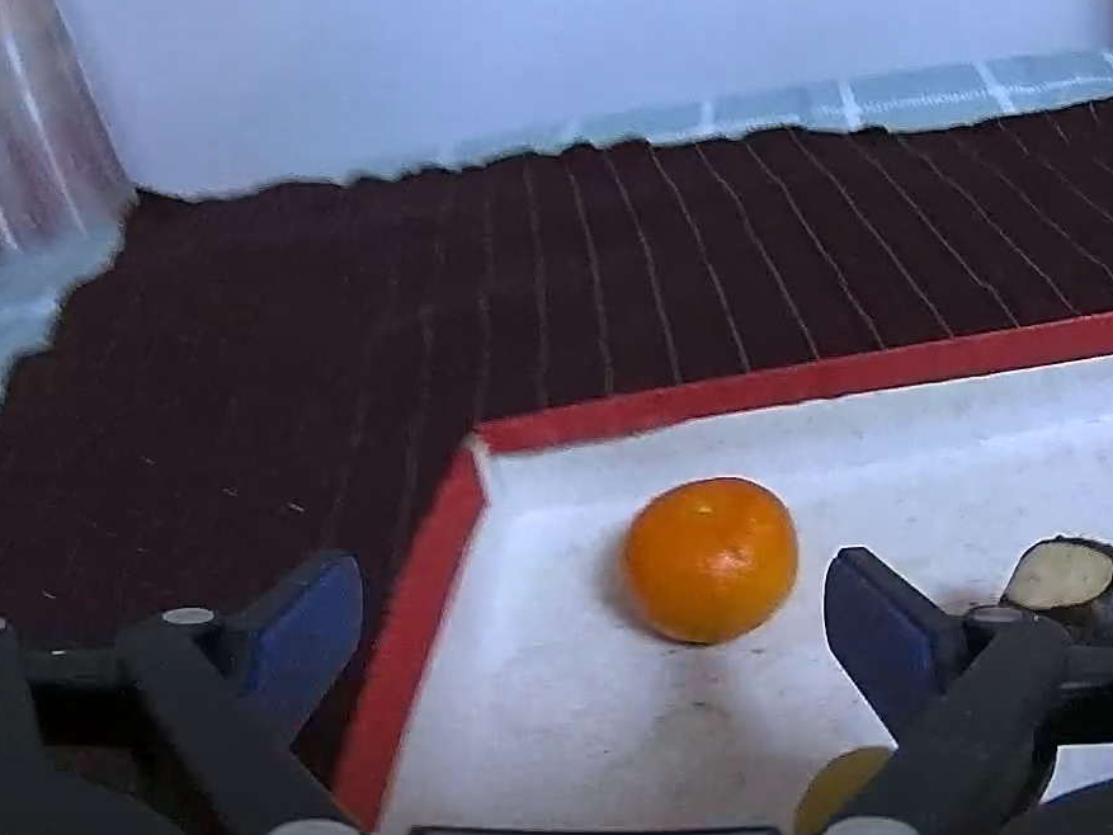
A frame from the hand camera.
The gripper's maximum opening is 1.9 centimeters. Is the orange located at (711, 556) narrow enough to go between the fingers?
nope

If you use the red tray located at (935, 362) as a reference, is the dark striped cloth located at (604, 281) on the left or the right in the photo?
left

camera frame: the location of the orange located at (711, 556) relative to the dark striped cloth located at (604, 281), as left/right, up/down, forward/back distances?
right: 2.3 centimeters, down: 7.6 centimeters and back: 19.6 centimeters

